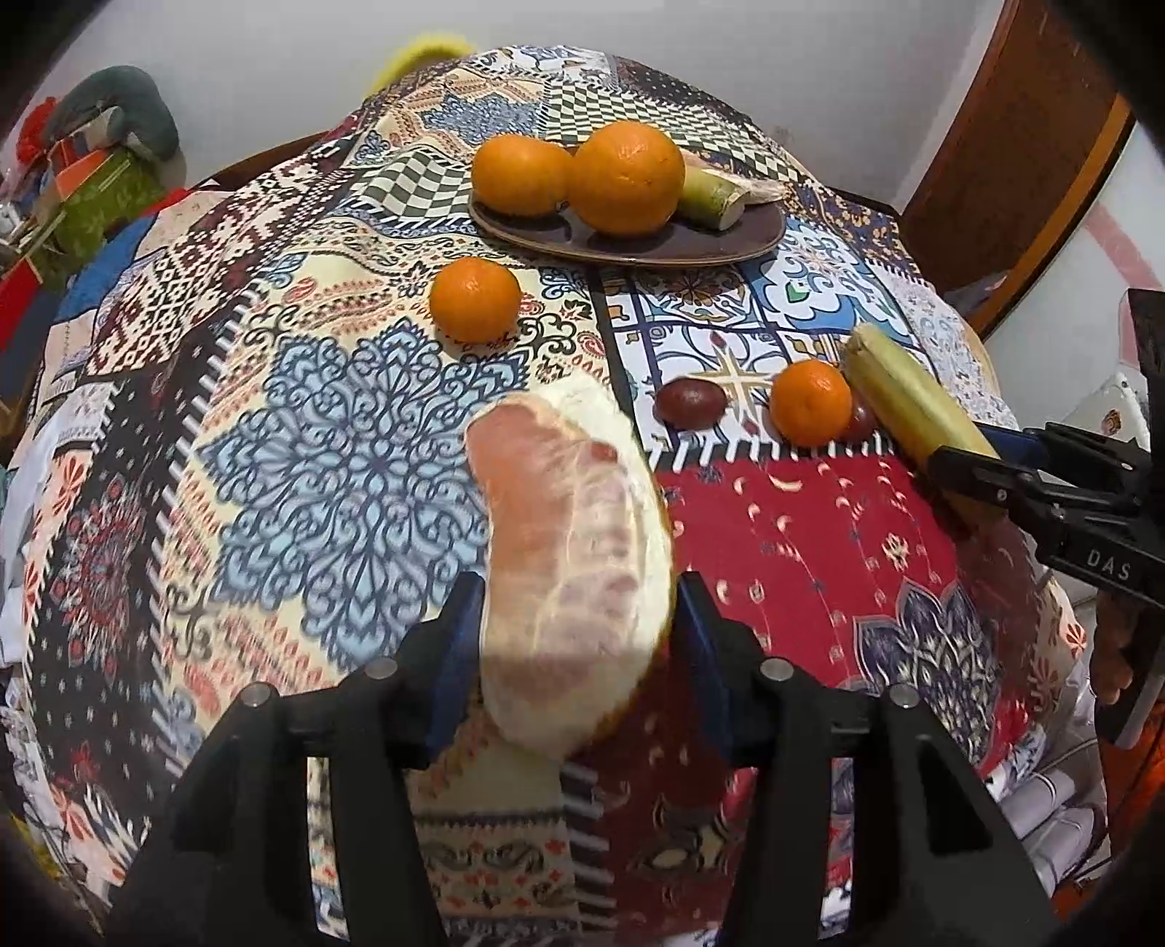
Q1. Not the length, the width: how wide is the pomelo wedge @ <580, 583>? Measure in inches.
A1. 2 in.

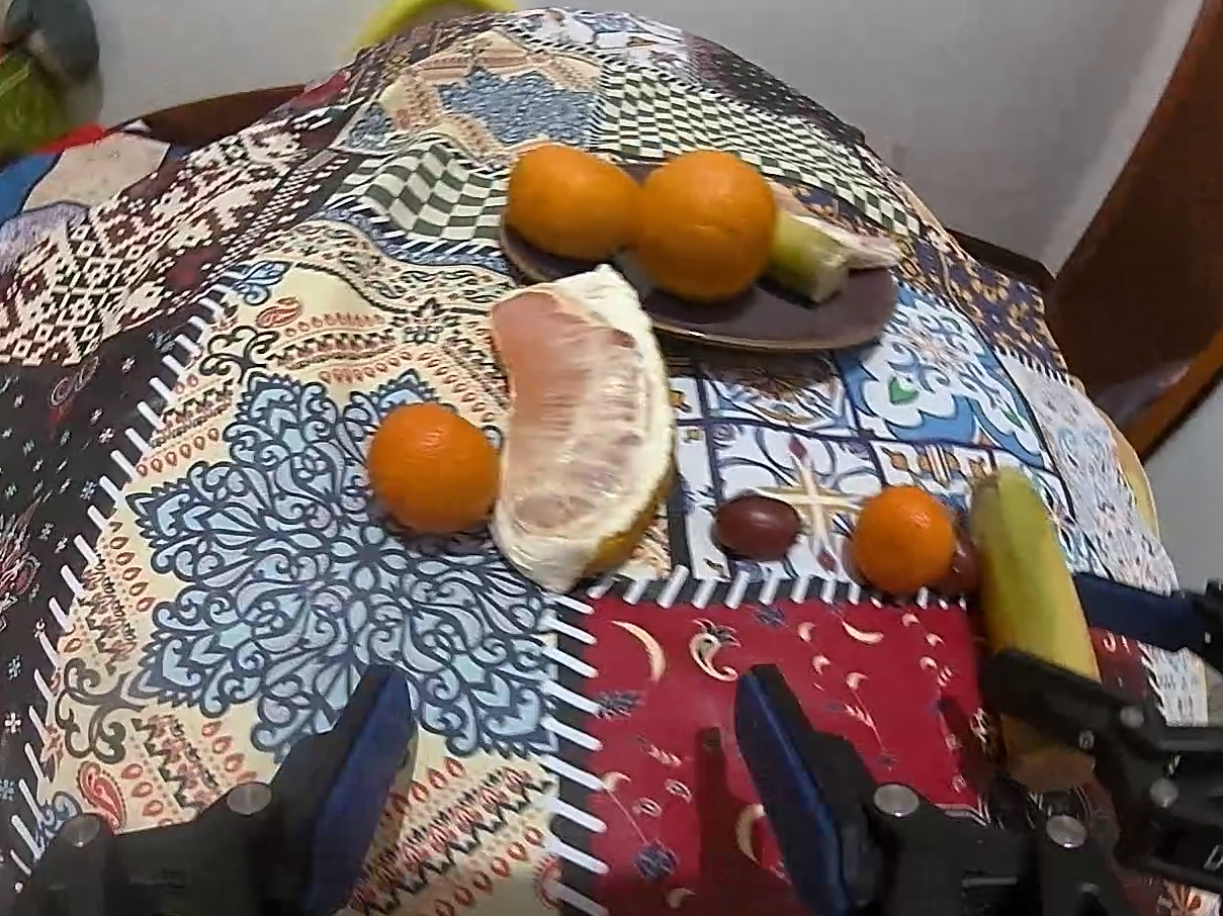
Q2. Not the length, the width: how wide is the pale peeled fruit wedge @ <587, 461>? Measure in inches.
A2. 2 in.

